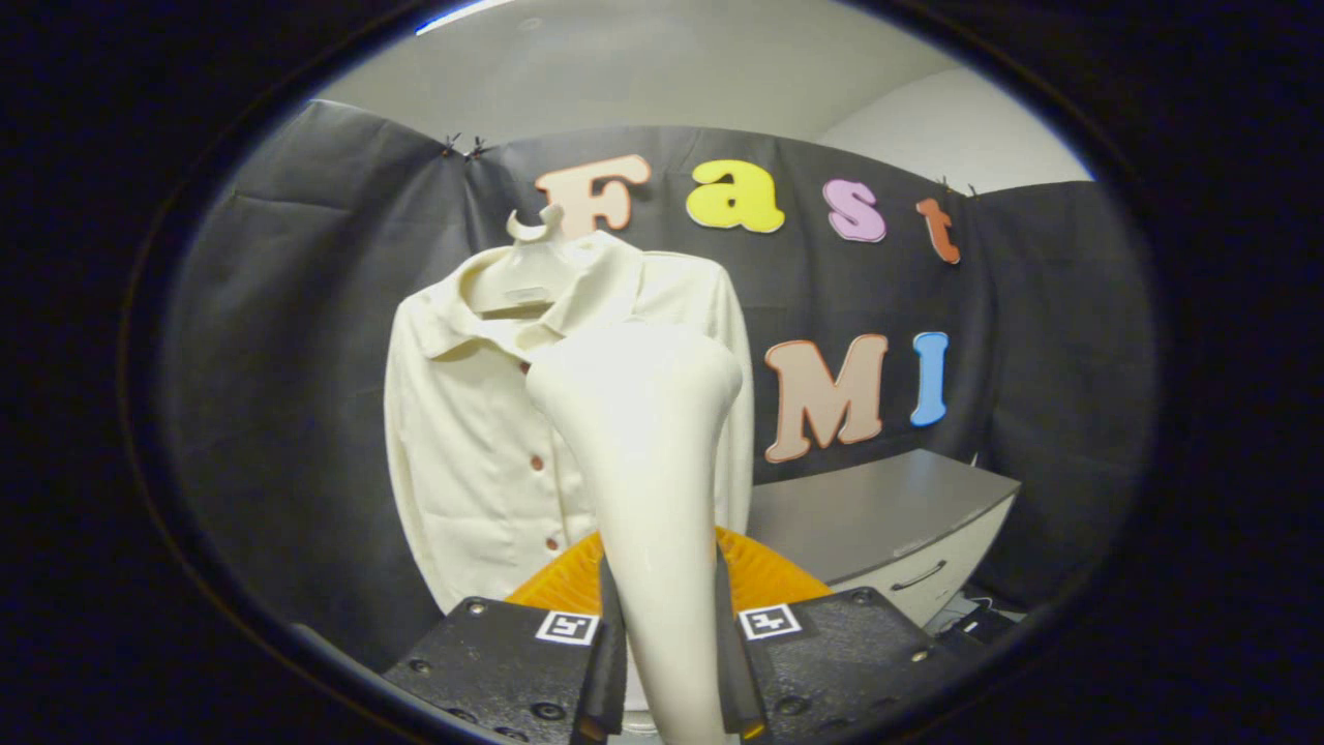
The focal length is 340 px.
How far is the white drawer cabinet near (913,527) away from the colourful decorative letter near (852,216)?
0.832 metres

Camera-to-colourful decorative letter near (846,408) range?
0.743 metres

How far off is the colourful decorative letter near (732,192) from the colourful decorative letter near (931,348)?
0.718 metres

